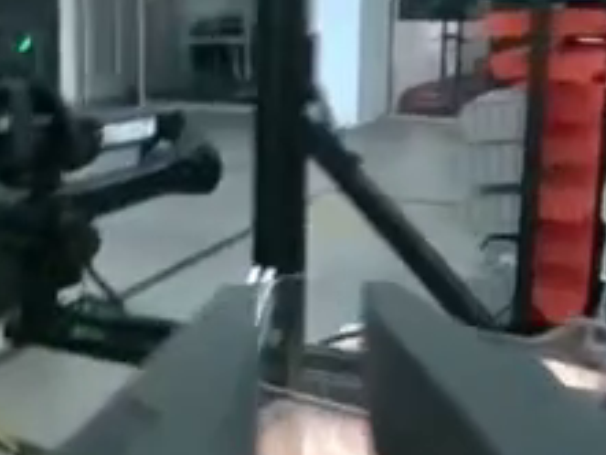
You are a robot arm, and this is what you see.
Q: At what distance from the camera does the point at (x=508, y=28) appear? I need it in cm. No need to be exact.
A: 270 centimeters
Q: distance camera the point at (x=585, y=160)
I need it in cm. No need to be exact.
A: 251 centimeters
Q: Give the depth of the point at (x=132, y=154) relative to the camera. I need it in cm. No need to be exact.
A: 84 centimeters
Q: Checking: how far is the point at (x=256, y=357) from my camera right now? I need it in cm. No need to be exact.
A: 9 centimeters
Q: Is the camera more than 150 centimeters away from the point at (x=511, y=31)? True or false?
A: true
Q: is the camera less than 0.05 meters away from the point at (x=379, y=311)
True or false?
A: false
